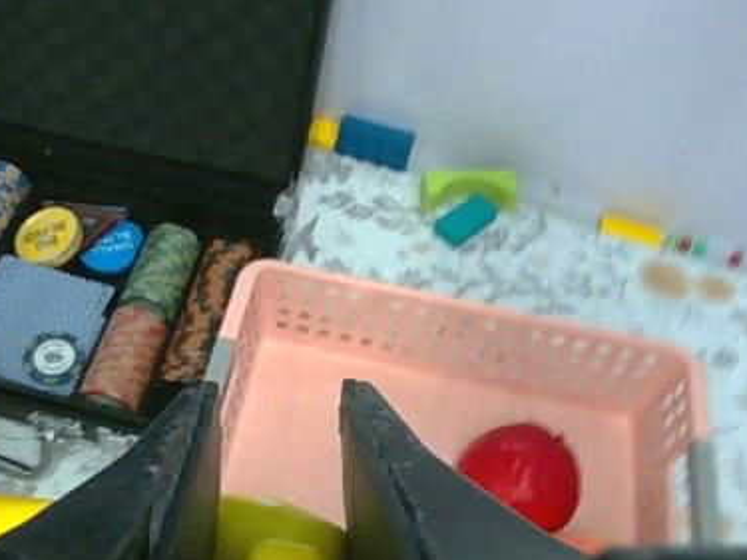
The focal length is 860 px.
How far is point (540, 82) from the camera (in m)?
0.651
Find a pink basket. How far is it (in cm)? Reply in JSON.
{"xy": [473, 367], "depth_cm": 59.8}
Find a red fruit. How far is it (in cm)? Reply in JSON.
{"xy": [514, 461], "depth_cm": 50.2}
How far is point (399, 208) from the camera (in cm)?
70.9
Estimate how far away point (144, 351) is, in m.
0.567
